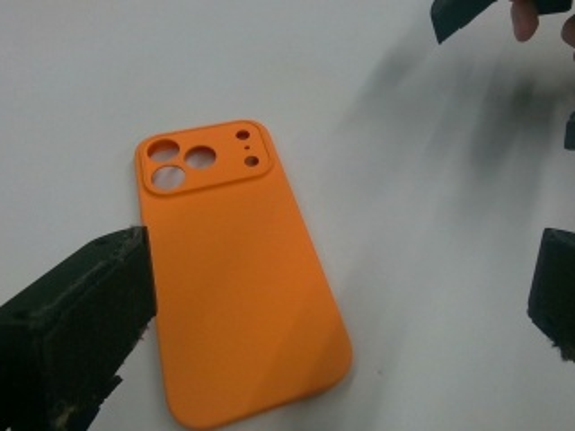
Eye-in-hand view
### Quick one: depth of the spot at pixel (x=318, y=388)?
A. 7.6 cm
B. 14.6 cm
B

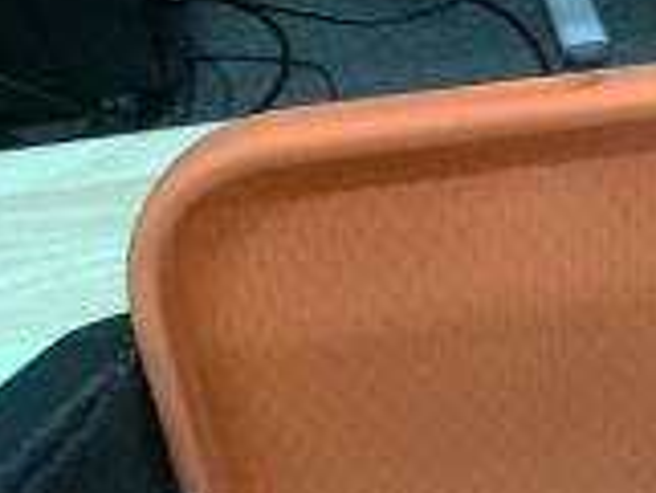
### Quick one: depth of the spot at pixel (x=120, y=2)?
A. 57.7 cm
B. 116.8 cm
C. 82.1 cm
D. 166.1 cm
B

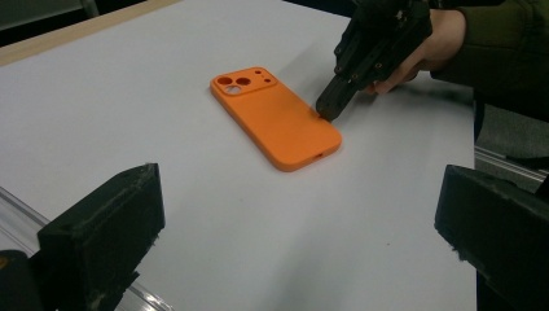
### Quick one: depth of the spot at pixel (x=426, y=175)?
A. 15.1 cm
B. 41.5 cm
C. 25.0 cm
C

